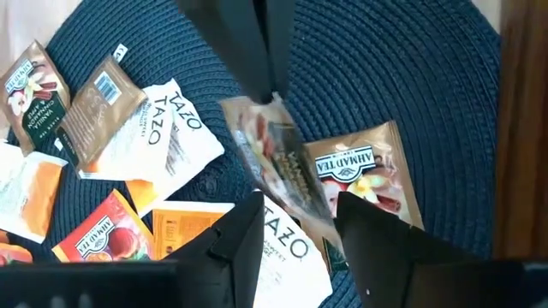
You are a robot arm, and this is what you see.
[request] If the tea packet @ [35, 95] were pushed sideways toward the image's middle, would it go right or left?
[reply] right
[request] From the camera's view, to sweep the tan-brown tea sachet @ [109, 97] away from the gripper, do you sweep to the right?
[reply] no
